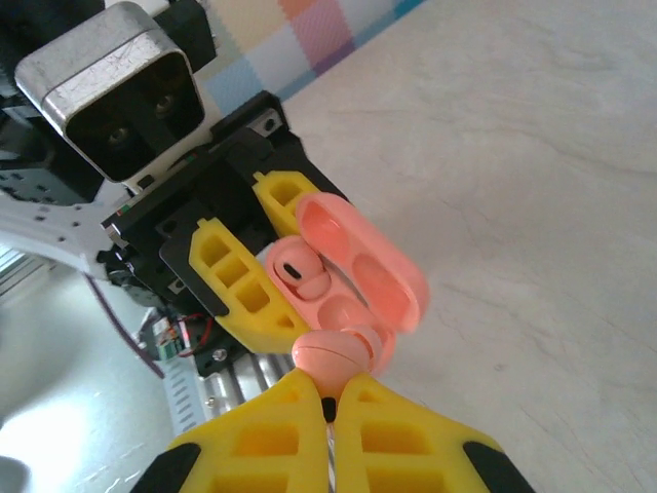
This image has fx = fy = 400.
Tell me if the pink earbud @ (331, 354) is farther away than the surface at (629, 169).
nope

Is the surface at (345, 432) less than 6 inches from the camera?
yep

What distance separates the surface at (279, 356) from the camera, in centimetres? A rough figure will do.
The surface at (279, 356) sits about 43 centimetres away.

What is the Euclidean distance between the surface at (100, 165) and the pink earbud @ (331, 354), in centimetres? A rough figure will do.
My estimate is 10 centimetres.

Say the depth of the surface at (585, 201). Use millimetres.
The camera is 377 millimetres from the surface at (585, 201).

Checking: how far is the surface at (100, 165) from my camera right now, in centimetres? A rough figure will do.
The depth is 13 centimetres.

